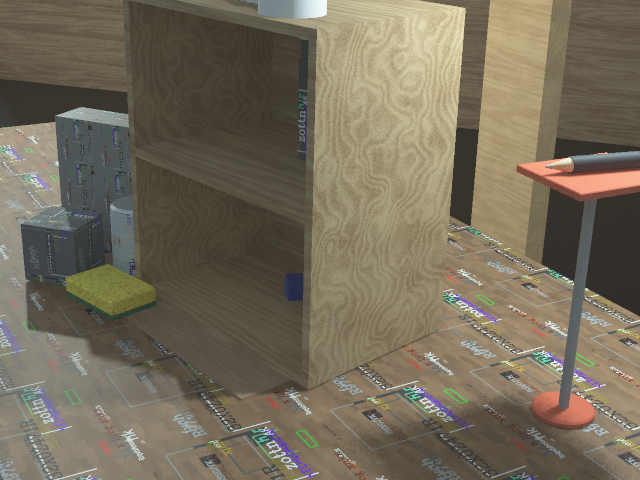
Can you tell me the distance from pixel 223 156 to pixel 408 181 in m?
0.249

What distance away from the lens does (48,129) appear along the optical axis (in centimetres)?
213.9

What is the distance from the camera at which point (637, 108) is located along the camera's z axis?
14.761 ft

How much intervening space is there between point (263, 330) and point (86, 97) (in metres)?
4.145

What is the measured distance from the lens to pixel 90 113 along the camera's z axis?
4.881 ft

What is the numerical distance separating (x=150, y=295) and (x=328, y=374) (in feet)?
0.981

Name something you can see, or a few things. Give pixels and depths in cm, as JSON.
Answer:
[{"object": "box", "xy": [62, 244], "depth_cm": 137.0}]

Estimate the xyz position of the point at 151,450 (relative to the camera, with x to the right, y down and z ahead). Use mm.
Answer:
(-173, 217, 1029)

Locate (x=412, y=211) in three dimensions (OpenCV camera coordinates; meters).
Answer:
(0.110, -0.034, 1.188)

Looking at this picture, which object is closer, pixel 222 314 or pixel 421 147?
pixel 421 147

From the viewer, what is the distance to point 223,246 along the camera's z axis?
1.449 metres

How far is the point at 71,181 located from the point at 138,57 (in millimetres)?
316

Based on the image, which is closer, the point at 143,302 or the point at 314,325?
the point at 314,325

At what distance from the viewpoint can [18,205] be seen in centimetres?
169.7

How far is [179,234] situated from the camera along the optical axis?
1.385 meters

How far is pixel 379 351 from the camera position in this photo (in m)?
1.222

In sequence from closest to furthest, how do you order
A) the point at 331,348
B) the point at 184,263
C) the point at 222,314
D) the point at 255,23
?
the point at 255,23 → the point at 331,348 → the point at 222,314 → the point at 184,263

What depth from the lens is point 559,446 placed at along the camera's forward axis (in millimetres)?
1055
